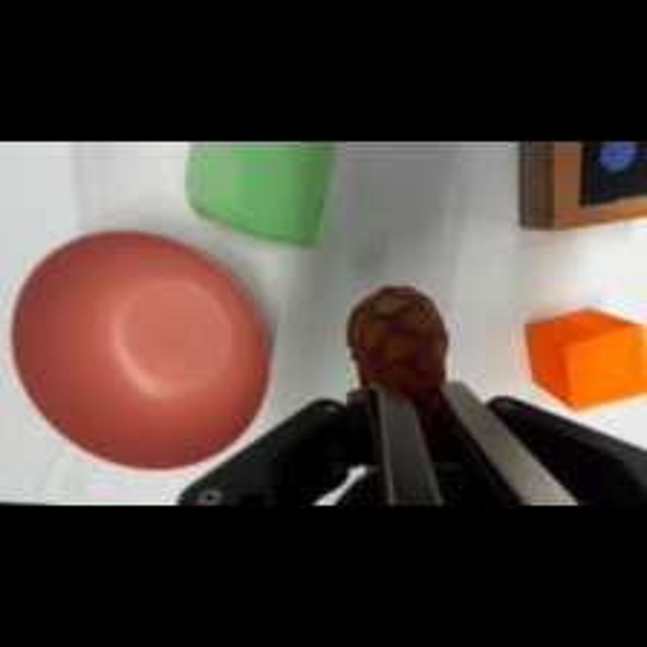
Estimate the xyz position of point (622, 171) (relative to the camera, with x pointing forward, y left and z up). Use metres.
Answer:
(0.234, -0.200, 0.105)

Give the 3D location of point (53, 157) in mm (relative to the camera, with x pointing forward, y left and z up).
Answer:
(263, 204, 129)

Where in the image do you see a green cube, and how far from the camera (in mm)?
[261,189], 231 mm

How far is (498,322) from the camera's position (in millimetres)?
300

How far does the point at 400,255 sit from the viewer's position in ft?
0.932

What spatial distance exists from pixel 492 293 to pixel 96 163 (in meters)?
0.329

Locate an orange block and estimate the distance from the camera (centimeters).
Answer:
(587, 356), 25.9 centimeters

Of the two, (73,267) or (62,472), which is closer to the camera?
(73,267)

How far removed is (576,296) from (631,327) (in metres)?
0.052

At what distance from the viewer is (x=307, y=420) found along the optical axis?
0.106 metres

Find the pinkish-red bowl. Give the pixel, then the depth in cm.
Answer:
[137, 348], 30.0 cm

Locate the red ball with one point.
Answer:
(397, 339)

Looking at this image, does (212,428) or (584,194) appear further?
(212,428)

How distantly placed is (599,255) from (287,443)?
318 mm

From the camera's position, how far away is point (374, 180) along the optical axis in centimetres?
26.9

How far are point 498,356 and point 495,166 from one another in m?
0.157

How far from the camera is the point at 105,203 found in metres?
0.272

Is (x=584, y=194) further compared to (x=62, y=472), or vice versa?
(x=62, y=472)

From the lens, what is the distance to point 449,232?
280mm

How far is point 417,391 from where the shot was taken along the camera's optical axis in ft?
0.378

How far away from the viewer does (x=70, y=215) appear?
0.898 feet
